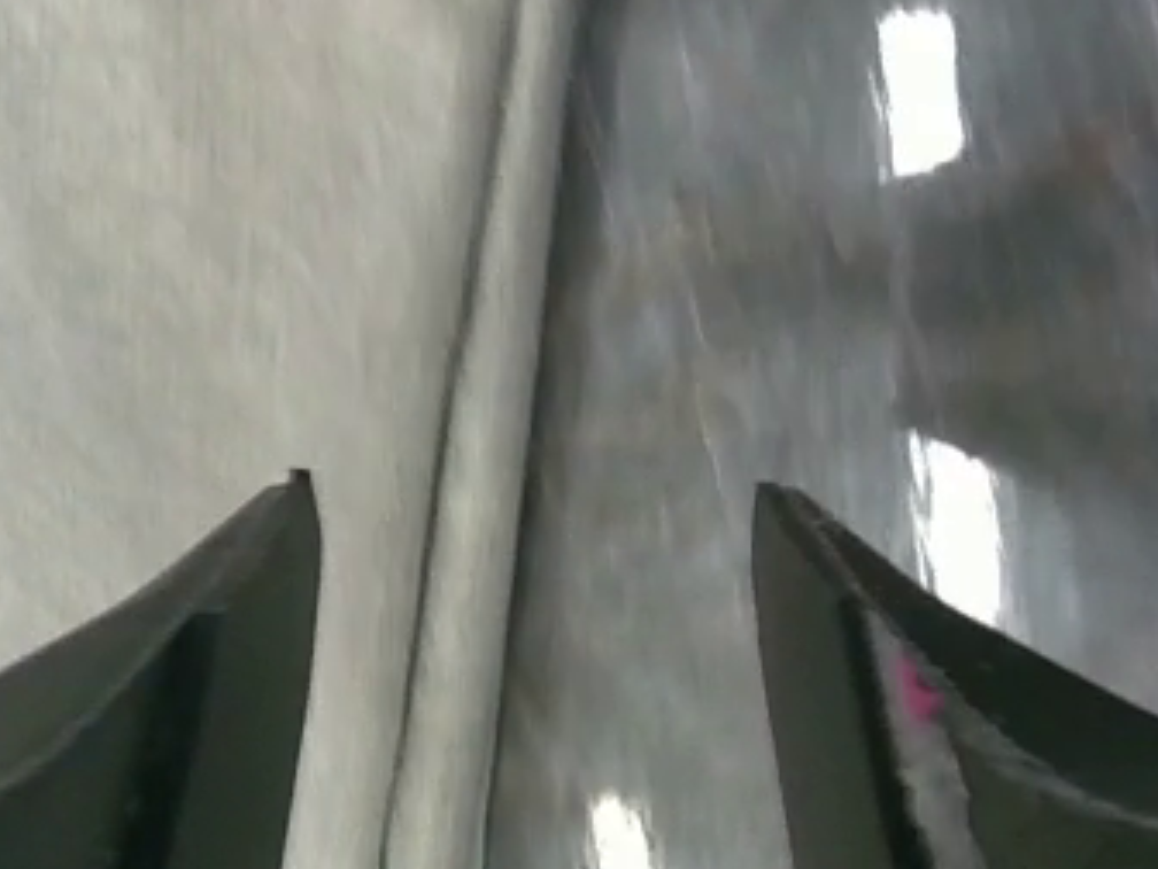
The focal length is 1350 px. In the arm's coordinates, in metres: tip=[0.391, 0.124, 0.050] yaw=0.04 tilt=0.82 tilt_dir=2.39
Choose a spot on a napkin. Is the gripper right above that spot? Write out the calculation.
Napkin: pixel (470, 536)
Going straight down, the gripper lands at: (706, 416)
Offset right in the picture: about -0.038 m
Offset up in the picture: about -0.027 m
Picture right, in the arm's axes = (cos(yaw), sin(yaw)) = (cos(0.04), sin(0.04)) = (0.999, 0.040)
Picture up, in the arm's axes = (-sin(yaw), cos(yaw)) = (-0.040, 0.999)
Move = offset right * picture right + offset up * picture up = -0.038 * (0.999, 0.040) + (-0.027) * (-0.040, 0.999) = (-0.037, -0.028) m
New position = tip + move = (0.391, 0.124) + (-0.037, -0.028) = (0.354, 0.096) m
Distance to move = sqrt((-0.037)^2 + (-0.028)^2) = 0.046 m
Lined up (within 0.02 m)? 0.046 >= 0.02, so no
